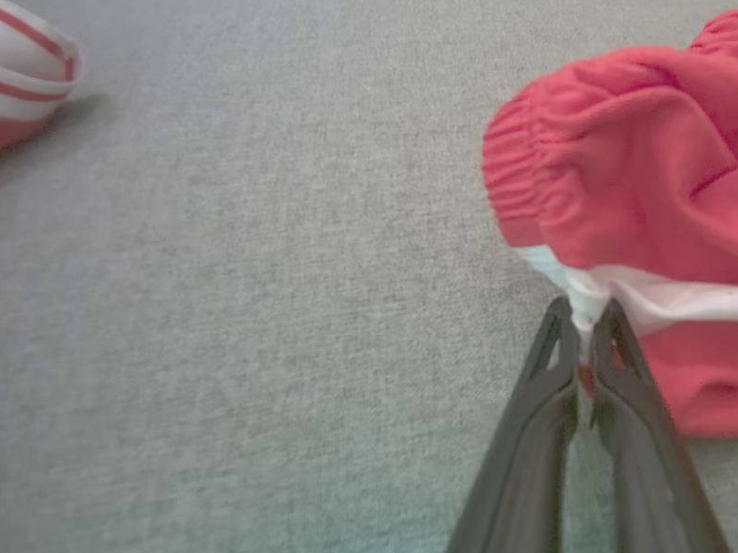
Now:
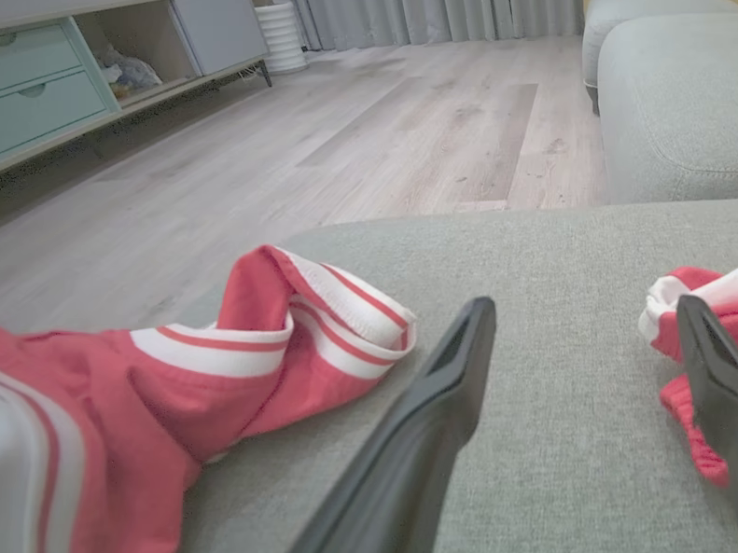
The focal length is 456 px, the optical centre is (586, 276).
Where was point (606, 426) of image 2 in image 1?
[344, 152]
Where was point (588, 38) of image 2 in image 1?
out of view
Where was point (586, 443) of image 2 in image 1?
[315, 168]
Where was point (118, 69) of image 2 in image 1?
out of view
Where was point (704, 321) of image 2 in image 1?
on the gripper
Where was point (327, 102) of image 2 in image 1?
out of view
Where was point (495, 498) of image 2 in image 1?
[192, 230]
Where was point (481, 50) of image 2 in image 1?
out of view
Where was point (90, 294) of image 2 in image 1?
out of view
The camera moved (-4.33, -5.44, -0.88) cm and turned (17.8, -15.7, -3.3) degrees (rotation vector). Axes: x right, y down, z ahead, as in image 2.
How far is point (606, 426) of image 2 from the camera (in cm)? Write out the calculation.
Same point in image 1: (344, 152)
Lens distortion: small
Corrected for the turn = (344, 152) rotated by (-17.8, 15.7, 3.3) degrees = (496, 293)
Parallax in y = 293 - 426 = -133 px
Pixels from centre = 293 - 276 = 17 px
Depth = (focal length · move down - pixels from centre · move ahead) / parallax = (456 · (-5.44) - 17 · (-0.88)) / (-133) = (-2480.64 - (-14.96)) / (-133) = -2465.68 / (-133) = 18.5 cm
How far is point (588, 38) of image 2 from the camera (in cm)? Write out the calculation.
Same point in image 1: out of view, so can't triangulate
Depth by eye ≈ 163.3 cm
